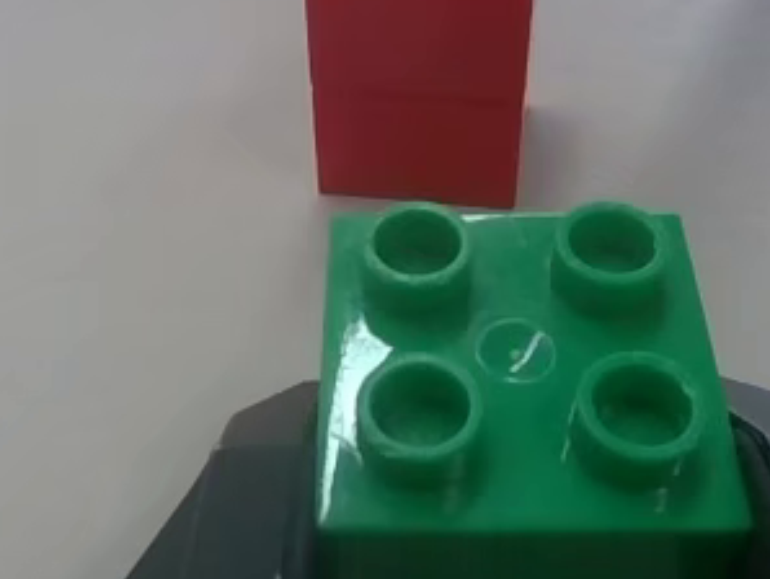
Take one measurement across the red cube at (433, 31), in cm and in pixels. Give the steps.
Physical size ≈ 3.1 cm
Edge pixels: (307, 22), (529, 39)
Size in the image = √((529 - 307)² + (39 - 22)²) = 223 px
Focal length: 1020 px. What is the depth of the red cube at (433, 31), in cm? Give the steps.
Depth = focal length × physical size / size in the image = 1020 × 3.1 / 223 = 14.2 cm
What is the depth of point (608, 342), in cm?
8.2
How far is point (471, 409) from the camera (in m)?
0.073
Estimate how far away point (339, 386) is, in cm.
8.0
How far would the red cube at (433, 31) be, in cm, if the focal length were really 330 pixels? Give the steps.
Depth = focal length × physical size / size in the image = 330 × 3.1 / 223 = 4.6 cm
